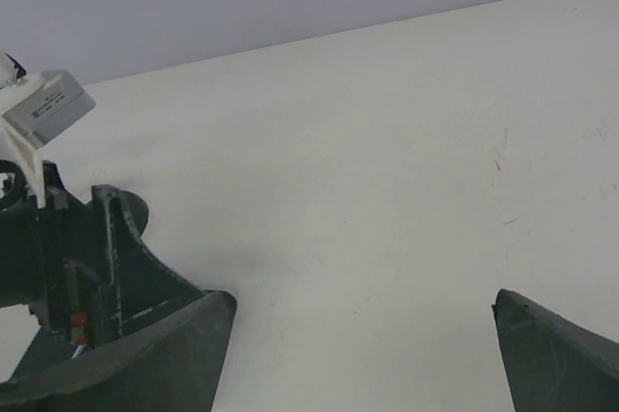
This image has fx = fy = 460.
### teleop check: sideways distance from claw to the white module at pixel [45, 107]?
It comes to 16.7 centimeters to the left.

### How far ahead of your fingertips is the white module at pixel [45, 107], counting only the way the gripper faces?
Around 12.7 centimeters forward.

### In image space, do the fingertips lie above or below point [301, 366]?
In the image, the fingertips are above point [301, 366].

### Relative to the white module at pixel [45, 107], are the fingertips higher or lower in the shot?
In the shot, the fingertips appear lower than the white module at pixel [45, 107].

